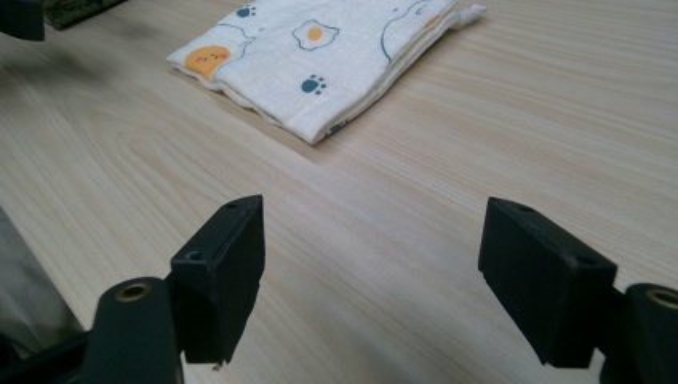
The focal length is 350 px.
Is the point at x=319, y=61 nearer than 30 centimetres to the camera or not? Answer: Yes
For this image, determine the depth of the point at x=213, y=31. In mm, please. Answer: 258 millimetres
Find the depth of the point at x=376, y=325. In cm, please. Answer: 12.6 centimetres
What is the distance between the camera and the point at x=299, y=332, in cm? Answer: 12.8 centimetres
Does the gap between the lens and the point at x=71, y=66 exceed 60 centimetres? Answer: No
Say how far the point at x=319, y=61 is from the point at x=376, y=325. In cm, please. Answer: 15.5 centimetres
